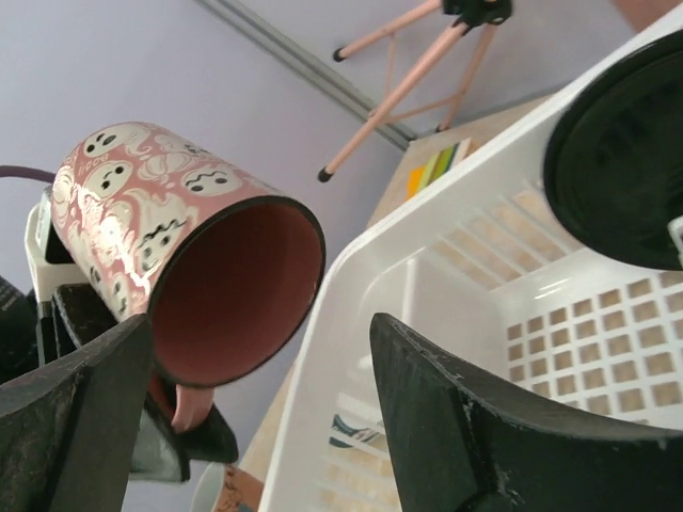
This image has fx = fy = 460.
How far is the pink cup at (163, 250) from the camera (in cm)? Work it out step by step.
Actual size: about 12.7 cm
Edge pixels: (54, 187), (297, 327)
Size in pixels = sqrt((297 - 54)^2 + (327 - 187)^2) = 280 px
Depth = focal length * actual size / size in pixels = 460 * 12.7 / 280 = 20.9 cm
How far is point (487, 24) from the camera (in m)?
0.476
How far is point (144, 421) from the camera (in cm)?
20.2
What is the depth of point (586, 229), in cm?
30.0
